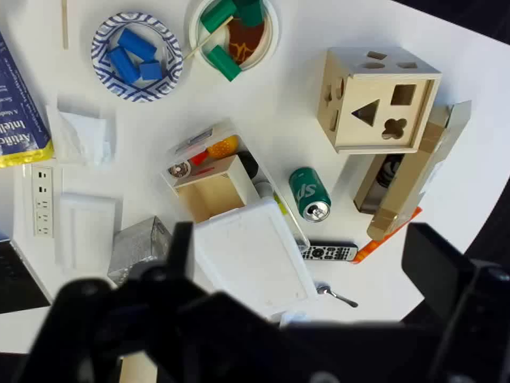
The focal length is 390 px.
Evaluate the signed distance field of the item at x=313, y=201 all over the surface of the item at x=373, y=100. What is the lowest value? Approx. 0.112 m
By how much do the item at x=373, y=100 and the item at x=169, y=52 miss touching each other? Approx. 0.255 m
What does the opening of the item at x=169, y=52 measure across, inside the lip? Approx. 0.133 m
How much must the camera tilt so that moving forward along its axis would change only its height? Approx. 36 deg
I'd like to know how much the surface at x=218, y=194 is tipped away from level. Approx. 33 deg
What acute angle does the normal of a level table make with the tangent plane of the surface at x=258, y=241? Approx. 90 deg
